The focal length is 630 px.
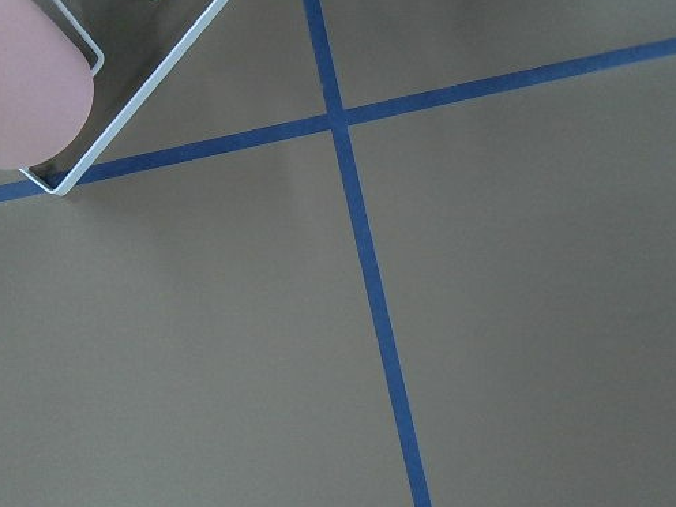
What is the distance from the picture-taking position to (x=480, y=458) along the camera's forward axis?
381 millimetres

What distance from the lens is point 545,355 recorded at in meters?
0.38

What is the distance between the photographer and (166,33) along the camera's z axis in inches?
14.94

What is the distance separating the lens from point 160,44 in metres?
0.38

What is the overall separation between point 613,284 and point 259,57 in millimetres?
252

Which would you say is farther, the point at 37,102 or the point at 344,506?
the point at 344,506

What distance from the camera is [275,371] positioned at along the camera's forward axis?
14.90 inches

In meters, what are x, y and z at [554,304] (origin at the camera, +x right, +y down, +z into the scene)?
(0.129, 0.030, 0.383)

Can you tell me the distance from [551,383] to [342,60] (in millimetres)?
230

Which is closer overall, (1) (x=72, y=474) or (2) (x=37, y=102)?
(2) (x=37, y=102)

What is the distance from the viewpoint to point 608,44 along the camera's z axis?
1.268 ft

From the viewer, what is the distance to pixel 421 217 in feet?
1.25

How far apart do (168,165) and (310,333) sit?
133mm

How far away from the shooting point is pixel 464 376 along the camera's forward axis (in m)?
0.38

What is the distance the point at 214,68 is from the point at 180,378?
0.19 metres

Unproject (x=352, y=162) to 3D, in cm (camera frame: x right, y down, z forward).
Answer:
(0.9, -5.5, 38.2)

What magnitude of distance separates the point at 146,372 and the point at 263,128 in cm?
16.3

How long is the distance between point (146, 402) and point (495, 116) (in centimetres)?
27.1

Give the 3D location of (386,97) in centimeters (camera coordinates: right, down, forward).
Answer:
(2.9, -9.4, 38.3)

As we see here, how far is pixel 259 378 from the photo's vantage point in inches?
14.88
